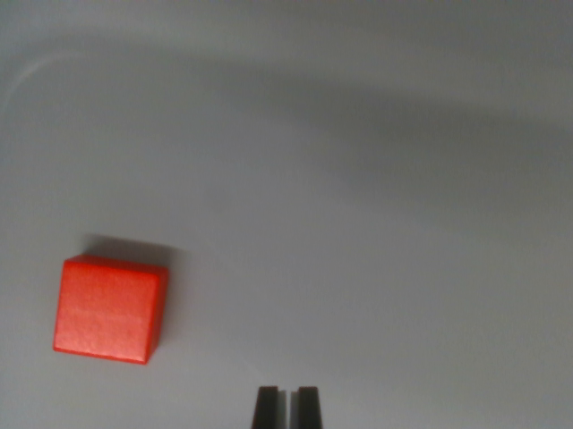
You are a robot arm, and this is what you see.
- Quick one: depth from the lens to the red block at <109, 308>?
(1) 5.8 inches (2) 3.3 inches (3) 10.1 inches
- (3) 10.1 inches
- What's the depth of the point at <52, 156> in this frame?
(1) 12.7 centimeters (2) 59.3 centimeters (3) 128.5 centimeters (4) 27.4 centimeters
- (4) 27.4 centimeters
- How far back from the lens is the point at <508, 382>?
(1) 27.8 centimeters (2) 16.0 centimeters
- (1) 27.8 centimeters
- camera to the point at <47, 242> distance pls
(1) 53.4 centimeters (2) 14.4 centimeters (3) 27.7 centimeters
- (3) 27.7 centimeters
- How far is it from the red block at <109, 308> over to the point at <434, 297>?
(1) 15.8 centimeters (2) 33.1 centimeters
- (1) 15.8 centimeters
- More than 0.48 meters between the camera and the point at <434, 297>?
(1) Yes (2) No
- (2) No
